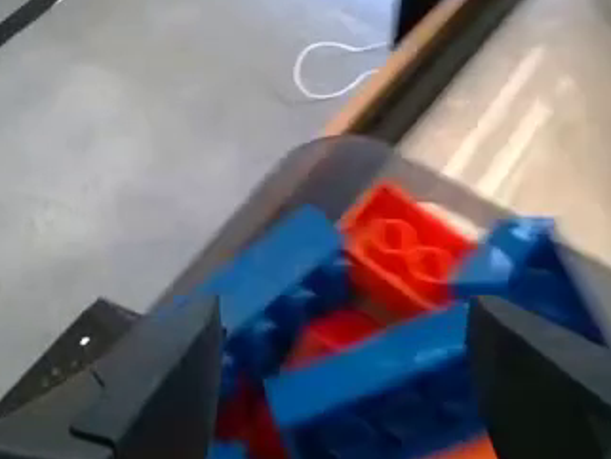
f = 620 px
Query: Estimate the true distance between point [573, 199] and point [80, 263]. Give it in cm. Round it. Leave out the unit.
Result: 100
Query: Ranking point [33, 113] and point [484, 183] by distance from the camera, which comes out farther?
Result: point [33, 113]
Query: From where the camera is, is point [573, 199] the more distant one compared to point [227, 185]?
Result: No.
